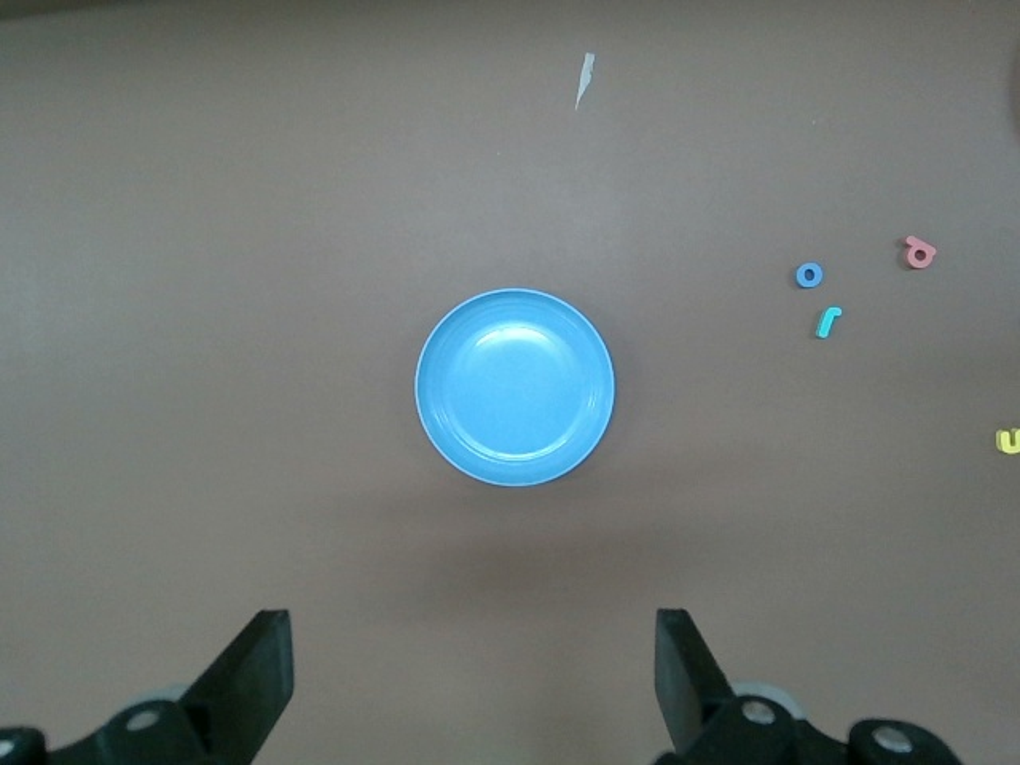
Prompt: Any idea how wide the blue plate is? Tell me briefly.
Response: The blue plate measures 7.7 inches across.

